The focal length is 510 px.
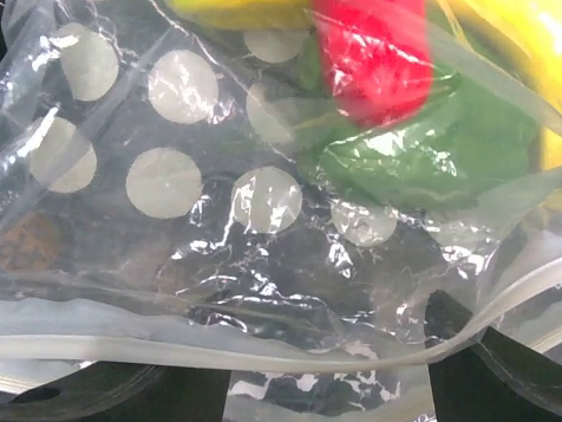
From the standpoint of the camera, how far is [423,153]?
0.532ft

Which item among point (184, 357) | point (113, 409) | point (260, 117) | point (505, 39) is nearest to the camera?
point (113, 409)

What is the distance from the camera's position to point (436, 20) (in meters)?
0.157

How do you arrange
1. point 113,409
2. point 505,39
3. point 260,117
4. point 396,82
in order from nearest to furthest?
point 113,409 < point 396,82 < point 505,39 < point 260,117

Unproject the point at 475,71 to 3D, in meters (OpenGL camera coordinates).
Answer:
(0.061, 0.044, -0.157)

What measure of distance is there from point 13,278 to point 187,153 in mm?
82

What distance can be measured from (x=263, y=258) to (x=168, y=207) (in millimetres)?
42

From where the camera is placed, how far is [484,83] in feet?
0.524

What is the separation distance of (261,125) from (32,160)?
3.61 inches

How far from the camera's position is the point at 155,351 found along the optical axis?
0.098m

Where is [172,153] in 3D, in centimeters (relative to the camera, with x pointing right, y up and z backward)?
(-4.2, 2.2, -20.8)

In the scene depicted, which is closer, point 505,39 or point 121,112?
point 505,39

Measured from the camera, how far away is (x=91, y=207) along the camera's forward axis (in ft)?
0.678

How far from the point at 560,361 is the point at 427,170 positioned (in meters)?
0.116

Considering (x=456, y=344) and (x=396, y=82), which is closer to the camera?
(x=456, y=344)

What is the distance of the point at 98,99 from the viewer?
0.703ft

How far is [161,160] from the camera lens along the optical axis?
0.681 feet

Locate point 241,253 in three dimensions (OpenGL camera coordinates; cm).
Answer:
(-1.5, -1.7, -20.1)

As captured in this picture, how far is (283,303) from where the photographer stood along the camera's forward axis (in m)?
0.194

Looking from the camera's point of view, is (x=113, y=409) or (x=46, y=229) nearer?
(x=113, y=409)

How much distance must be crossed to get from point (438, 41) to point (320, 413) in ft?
0.483

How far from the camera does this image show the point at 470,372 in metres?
0.093

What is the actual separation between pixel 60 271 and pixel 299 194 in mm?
97
